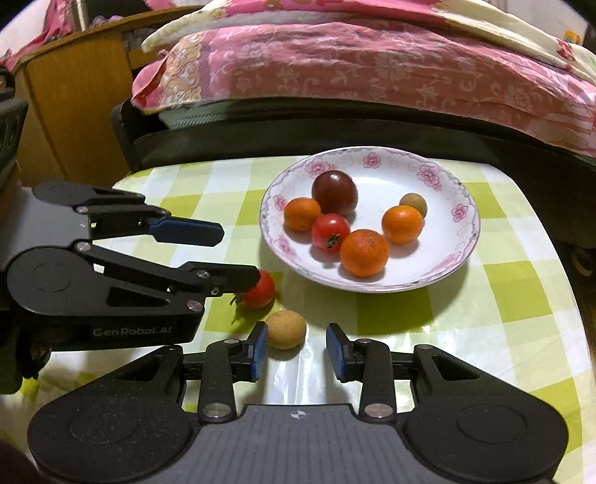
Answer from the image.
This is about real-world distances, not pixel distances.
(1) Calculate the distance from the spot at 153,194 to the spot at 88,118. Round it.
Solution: Just about 22 inches.
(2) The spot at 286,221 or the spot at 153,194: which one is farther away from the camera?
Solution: My answer is the spot at 153,194.
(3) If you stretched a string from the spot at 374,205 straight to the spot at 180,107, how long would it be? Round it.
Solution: About 12 inches apart.
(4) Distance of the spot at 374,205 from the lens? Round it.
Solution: The spot at 374,205 sits about 10 inches away.
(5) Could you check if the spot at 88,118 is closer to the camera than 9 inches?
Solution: Nope
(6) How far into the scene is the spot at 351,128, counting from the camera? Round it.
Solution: 11 inches from the camera.
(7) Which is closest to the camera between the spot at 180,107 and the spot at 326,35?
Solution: The closer one is the spot at 326,35.
